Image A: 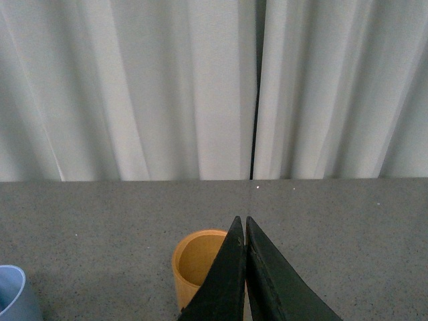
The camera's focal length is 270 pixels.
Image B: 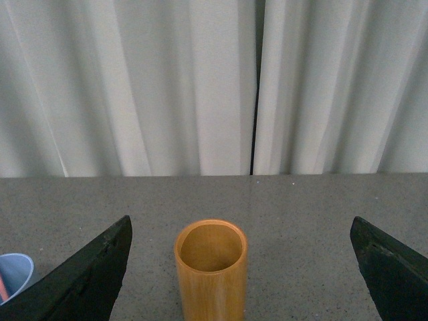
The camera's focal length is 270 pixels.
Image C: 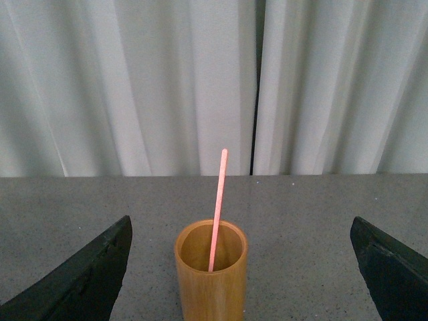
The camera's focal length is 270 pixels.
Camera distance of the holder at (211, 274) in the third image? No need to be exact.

approximately 26 cm

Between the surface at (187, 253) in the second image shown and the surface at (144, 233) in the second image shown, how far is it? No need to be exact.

approximately 20 cm

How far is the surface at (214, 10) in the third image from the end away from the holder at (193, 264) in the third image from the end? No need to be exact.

approximately 41 cm

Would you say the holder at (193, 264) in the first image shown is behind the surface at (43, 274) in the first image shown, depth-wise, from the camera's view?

no

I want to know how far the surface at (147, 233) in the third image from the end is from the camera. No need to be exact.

approximately 50 cm

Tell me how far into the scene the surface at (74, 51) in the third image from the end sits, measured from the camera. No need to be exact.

approximately 51 cm

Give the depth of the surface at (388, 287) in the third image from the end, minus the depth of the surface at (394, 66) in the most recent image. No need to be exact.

-15 cm

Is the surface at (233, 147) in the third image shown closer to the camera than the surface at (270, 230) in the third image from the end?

no

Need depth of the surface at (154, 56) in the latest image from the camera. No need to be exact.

approximately 52 cm

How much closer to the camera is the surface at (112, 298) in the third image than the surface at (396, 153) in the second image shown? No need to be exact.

58 cm

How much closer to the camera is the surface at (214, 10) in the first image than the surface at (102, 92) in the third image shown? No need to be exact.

12 cm

